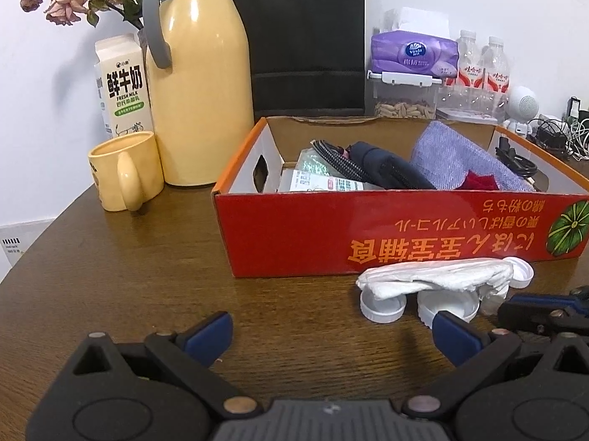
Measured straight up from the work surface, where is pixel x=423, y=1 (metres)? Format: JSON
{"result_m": 0.273}
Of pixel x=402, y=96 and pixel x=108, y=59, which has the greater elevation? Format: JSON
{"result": "pixel x=108, y=59"}
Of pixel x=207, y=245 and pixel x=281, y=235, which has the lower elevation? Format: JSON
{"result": "pixel x=207, y=245"}
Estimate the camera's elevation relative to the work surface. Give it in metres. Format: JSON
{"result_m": 0.152}
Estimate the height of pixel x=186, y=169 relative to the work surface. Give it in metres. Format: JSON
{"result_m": 0.026}
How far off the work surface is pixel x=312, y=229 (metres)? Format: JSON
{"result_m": 0.044}
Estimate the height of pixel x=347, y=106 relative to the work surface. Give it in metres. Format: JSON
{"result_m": 0.065}
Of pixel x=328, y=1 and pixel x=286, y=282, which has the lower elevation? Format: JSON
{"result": "pixel x=286, y=282"}
